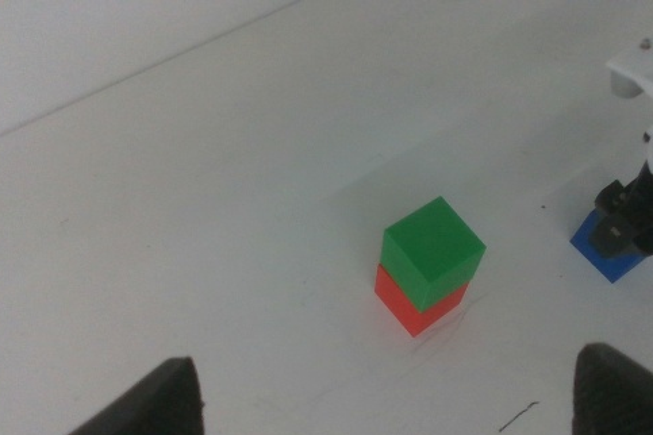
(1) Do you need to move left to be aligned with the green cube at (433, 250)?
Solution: No
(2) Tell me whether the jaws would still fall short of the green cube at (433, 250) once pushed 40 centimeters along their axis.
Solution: No
